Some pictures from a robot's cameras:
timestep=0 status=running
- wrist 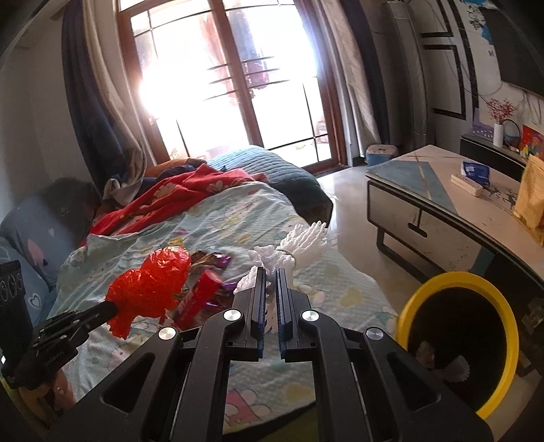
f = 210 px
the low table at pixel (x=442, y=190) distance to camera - 0.60 metres
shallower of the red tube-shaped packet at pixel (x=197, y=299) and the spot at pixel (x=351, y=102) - The red tube-shaped packet at pixel (x=197, y=299)
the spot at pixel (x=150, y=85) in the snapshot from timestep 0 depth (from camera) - 1.21 metres
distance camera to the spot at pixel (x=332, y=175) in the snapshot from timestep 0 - 1.94 metres
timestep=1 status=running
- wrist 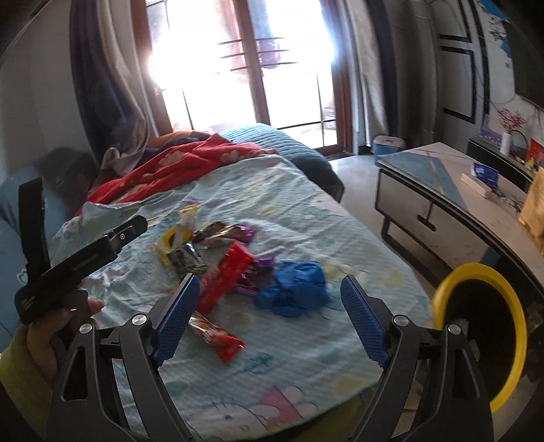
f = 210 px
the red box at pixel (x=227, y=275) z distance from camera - 0.22 metres
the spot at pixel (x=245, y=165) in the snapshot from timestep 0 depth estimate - 1.11 metres
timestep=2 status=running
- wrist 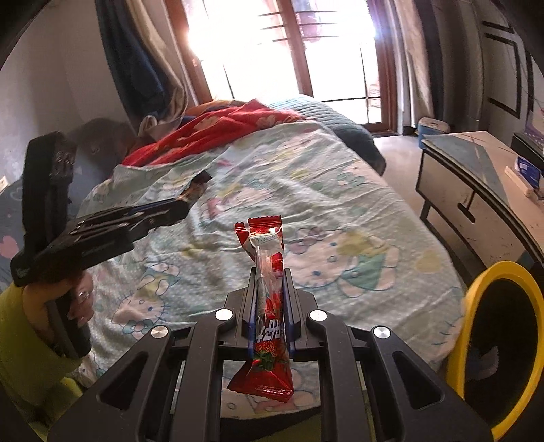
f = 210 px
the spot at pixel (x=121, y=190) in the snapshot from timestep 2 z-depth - 0.48 metres
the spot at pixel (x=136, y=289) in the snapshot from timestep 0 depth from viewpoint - 0.15 metres
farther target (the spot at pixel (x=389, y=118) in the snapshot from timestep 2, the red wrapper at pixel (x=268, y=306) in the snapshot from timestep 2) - The spot at pixel (x=389, y=118) in the snapshot from timestep 2
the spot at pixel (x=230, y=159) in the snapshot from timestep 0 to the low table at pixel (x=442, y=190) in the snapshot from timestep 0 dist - 1.26 metres
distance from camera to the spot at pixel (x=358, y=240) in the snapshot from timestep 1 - 0.28 metres
